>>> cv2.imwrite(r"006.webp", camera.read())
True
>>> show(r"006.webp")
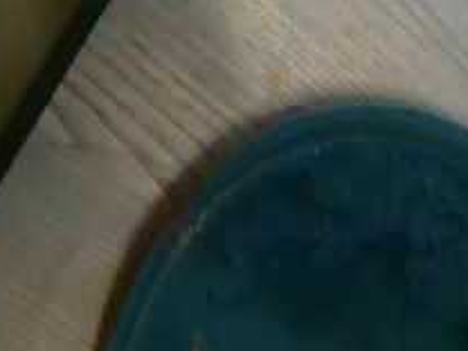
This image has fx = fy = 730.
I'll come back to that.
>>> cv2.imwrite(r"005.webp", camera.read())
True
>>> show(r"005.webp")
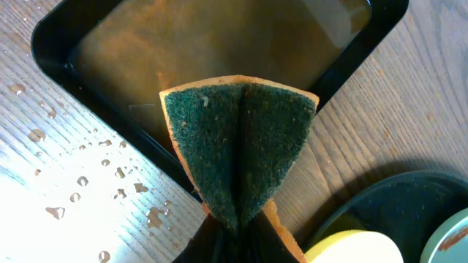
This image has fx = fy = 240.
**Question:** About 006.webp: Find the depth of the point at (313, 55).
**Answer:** 43.5 centimetres

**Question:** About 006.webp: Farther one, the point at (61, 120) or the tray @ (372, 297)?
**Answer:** the tray @ (372, 297)

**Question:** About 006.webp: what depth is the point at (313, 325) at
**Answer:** 40.2 centimetres

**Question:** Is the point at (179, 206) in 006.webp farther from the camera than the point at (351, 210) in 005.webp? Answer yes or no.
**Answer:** yes

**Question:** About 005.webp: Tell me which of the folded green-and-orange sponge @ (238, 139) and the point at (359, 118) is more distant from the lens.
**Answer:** the point at (359, 118)

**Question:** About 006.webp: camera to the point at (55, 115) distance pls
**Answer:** 35.2 centimetres

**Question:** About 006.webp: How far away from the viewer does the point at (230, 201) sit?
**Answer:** 38.6 centimetres

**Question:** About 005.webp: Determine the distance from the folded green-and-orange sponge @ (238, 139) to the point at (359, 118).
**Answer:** 23.6 centimetres

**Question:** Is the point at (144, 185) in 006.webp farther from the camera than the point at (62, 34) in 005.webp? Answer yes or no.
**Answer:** yes

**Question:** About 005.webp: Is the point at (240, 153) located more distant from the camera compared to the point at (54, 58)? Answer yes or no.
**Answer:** no

